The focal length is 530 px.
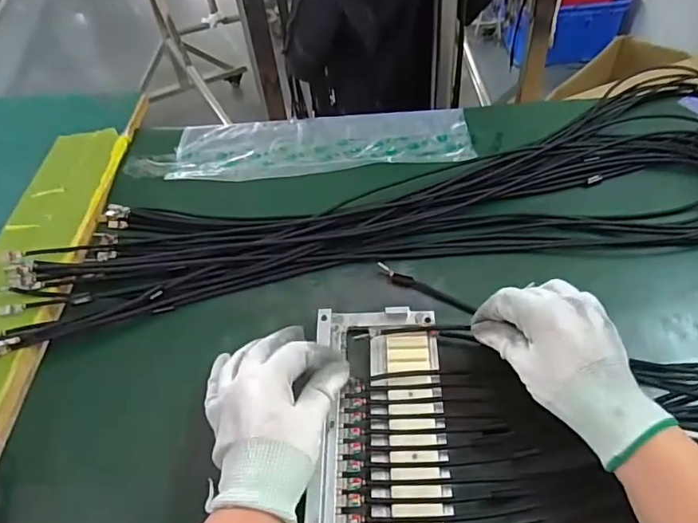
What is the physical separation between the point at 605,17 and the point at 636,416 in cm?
212.8

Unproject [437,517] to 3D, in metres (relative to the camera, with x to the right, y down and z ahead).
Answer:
(0.059, 0.169, 0.346)

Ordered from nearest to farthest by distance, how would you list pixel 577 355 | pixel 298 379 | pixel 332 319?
pixel 577 355
pixel 298 379
pixel 332 319

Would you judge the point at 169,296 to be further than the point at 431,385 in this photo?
Yes

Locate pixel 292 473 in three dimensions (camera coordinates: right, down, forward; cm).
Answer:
(-3.6, 13.5, 33.2)

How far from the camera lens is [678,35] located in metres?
1.957

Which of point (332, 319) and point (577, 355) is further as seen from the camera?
point (332, 319)

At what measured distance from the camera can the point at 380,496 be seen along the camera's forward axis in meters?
0.360

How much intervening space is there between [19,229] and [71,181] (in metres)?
0.081

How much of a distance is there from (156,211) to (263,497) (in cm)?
34.6

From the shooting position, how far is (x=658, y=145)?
564 mm

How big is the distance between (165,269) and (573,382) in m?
0.369

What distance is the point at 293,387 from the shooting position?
368 millimetres

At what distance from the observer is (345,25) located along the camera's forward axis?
740mm

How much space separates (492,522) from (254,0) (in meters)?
0.829

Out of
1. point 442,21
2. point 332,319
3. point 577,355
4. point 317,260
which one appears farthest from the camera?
point 442,21

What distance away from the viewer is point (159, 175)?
23.12 inches

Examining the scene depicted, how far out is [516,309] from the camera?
1.241 ft

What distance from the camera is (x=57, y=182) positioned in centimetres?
58.8

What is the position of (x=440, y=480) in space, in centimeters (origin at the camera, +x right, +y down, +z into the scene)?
(6.3, 15.1, 36.1)

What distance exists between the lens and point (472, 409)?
1.283 feet

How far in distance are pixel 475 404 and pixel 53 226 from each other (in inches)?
17.57

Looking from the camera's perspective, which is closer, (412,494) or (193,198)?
(412,494)
